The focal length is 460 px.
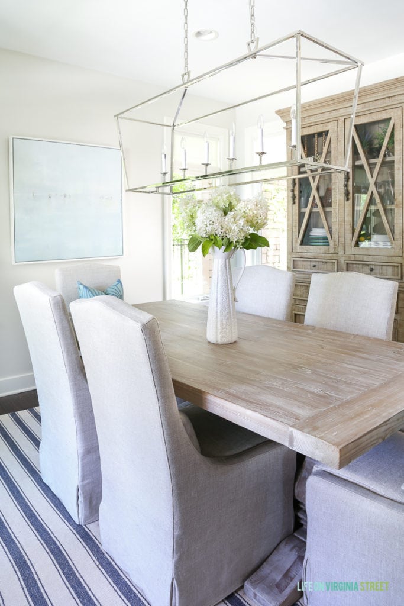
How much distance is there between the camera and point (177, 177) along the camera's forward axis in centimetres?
455

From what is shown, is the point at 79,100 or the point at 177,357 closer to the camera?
the point at 177,357

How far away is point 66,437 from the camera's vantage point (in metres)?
1.94

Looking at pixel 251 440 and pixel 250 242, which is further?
pixel 250 242

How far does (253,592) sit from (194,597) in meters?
0.21

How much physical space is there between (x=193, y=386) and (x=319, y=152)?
2.95 meters

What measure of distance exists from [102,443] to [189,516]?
1.41 ft

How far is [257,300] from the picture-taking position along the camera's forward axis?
9.35ft

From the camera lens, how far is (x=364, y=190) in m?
3.59

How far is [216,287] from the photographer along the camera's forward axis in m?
1.98

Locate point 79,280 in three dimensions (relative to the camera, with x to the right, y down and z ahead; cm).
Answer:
(-86, -16, 327)

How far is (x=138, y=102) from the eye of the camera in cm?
420

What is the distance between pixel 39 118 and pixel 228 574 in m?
3.40

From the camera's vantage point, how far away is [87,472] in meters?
1.88

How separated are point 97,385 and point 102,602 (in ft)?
2.35

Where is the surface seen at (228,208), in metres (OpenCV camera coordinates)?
(0.11, -0.38, 1.89)

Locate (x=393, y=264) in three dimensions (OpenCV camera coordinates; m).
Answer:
(1.40, -0.28, 3.39)

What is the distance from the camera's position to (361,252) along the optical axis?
358cm

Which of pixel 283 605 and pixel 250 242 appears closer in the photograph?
pixel 283 605

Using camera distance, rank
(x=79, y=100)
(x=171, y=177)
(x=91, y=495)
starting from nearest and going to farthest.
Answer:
(x=91, y=495) → (x=171, y=177) → (x=79, y=100)

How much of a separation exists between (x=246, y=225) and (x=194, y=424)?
31.8 inches

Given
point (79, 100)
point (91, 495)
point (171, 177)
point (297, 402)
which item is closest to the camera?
point (297, 402)

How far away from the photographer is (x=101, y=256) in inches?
158
